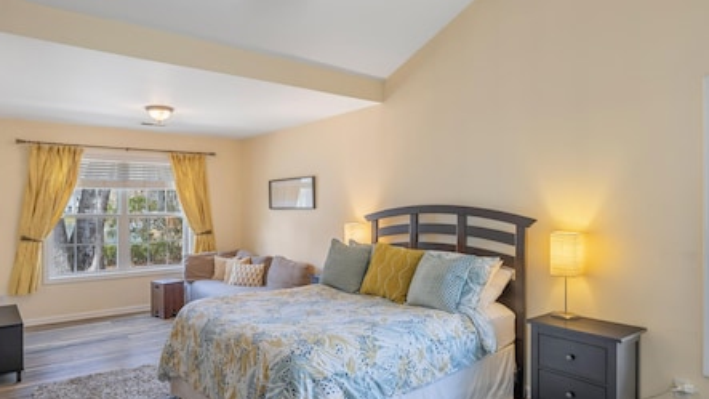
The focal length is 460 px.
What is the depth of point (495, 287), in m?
3.396
